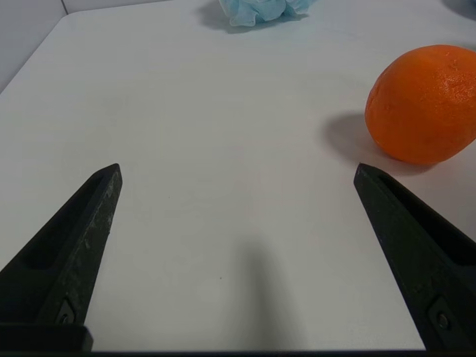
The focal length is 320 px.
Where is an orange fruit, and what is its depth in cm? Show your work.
Position in the image: (431, 103)
Edge pixels: (392, 63), (471, 142)
Apparent size = sqrt((471 - 392)^2 + (142 - 63)^2) = 112 px
True size: about 6.9 cm
Depth = focal length * true size / apparent size = 320 * 6.9 / 112 = 19.7 cm
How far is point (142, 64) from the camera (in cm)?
38.5
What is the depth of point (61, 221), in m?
0.090
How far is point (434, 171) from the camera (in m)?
0.225
